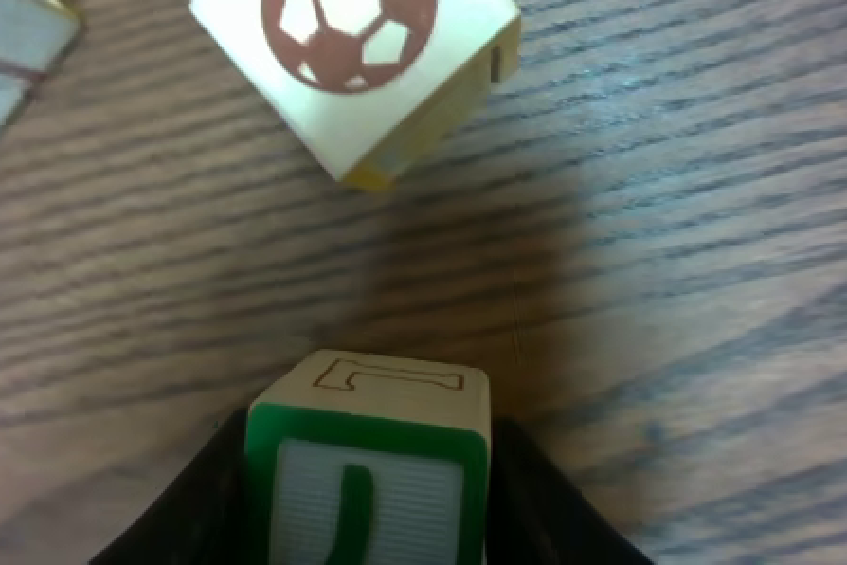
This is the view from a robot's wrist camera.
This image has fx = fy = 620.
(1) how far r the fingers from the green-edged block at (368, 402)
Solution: roughly 0.9 inches
